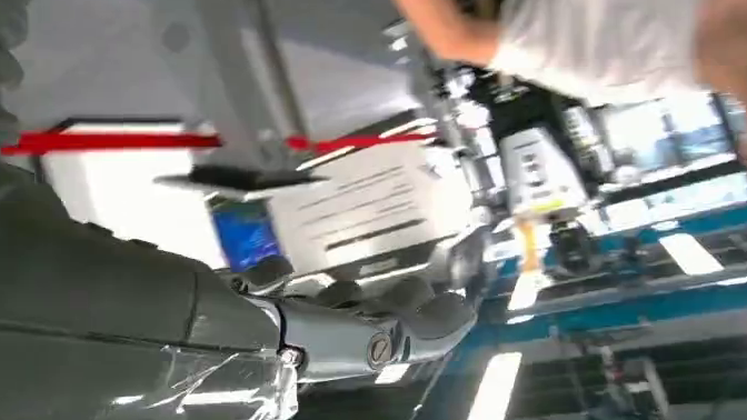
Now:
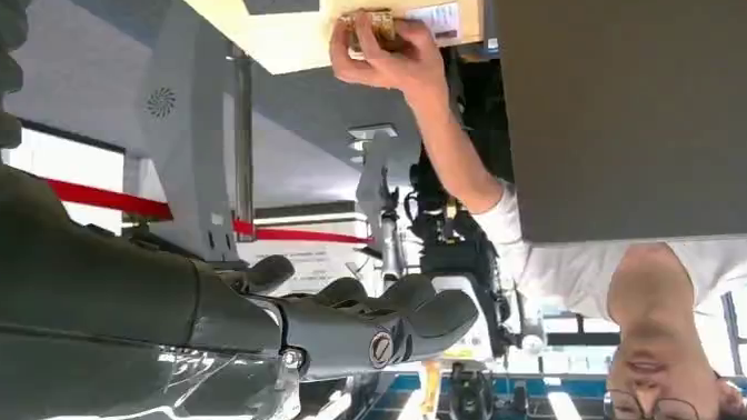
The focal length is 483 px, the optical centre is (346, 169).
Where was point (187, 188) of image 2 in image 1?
[229, 115]
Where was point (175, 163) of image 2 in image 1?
[208, 95]
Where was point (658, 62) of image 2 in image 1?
out of view
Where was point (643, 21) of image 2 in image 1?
out of view
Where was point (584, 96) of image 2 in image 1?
out of view
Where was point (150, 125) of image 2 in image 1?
[174, 64]
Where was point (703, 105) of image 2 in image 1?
out of view
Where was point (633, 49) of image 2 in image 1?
out of view
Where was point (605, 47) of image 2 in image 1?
out of view
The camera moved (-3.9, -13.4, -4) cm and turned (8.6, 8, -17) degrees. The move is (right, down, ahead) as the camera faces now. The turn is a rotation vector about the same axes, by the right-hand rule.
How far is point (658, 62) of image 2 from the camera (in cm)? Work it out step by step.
Match in image 1: out of view, so can't triangulate
Depth ≈ 28.2 cm
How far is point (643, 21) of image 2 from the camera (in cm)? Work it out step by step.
Match in image 1: out of view, so can't triangulate
Depth ≈ 29.3 cm
